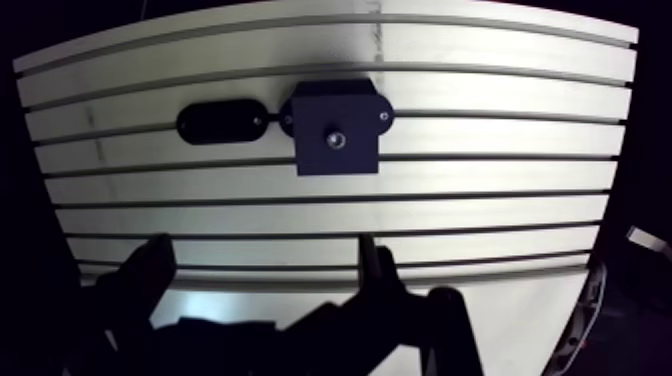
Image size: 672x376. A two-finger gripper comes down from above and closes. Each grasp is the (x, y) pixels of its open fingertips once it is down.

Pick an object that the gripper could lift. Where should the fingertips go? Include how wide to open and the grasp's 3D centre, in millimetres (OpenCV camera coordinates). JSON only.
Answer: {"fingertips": [[287, 129], [384, 127]], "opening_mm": 90, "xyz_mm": [4, -65, 351]}

